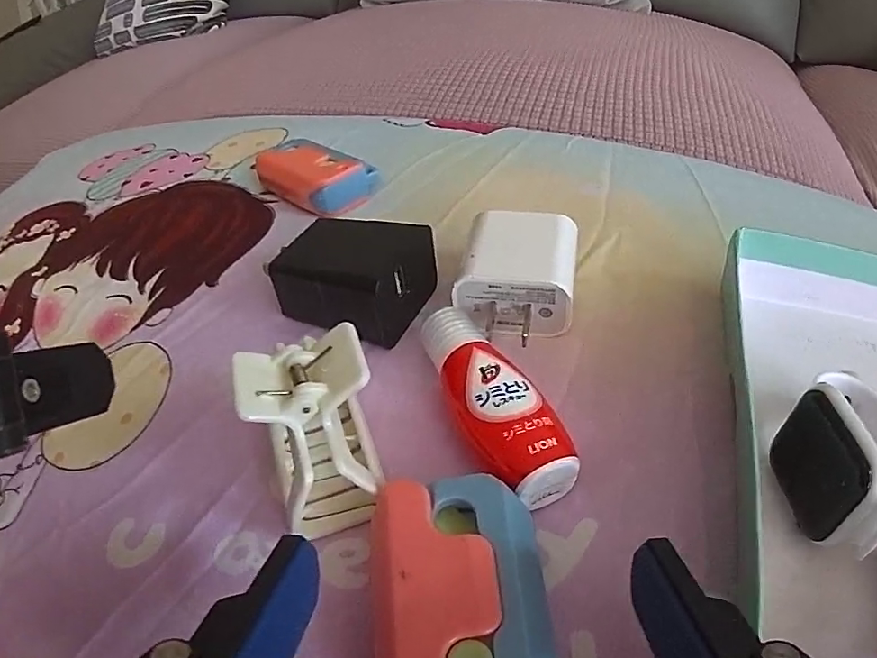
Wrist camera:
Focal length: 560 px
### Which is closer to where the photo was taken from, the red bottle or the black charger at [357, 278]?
the red bottle

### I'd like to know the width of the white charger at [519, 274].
3.9 cm

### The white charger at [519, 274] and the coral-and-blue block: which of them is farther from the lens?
the white charger

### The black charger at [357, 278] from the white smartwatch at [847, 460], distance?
15.8 cm

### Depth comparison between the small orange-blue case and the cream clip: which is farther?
the small orange-blue case

